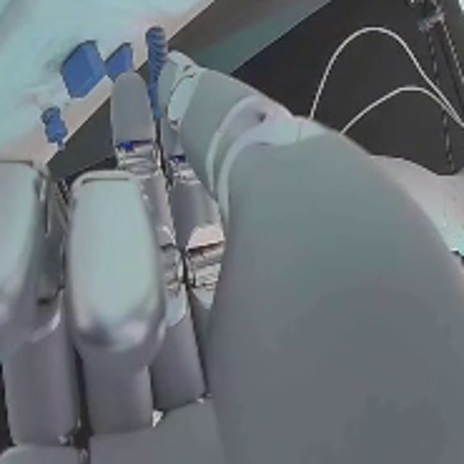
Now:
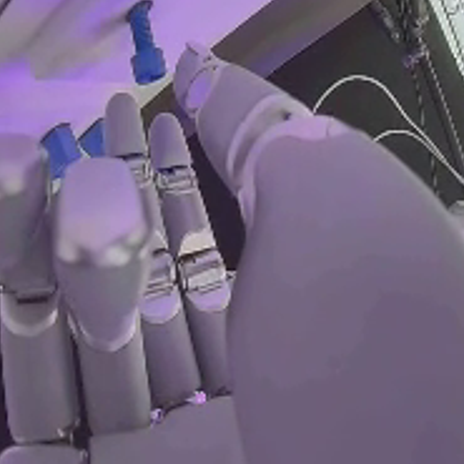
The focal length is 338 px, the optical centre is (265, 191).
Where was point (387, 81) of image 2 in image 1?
[403, 35]
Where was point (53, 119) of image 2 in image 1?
[82, 34]
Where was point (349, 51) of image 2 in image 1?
[365, 13]
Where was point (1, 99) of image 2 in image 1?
[35, 0]
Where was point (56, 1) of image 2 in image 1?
out of view
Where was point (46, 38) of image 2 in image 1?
out of view
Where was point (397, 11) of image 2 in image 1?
out of view
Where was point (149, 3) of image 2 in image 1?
out of view
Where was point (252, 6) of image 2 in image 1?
out of view
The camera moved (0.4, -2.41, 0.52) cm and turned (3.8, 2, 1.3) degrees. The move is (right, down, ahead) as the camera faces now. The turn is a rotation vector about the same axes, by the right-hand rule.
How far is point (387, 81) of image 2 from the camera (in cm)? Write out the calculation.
Same point in image 1: (403, 35)
Lens distortion: too large to triangulate
Estimated depth ≈ 65.9 cm
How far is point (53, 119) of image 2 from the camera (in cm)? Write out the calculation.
Same point in image 1: (82, 34)
Lens distortion: too large to triangulate
Estimated depth ≈ 15.2 cm
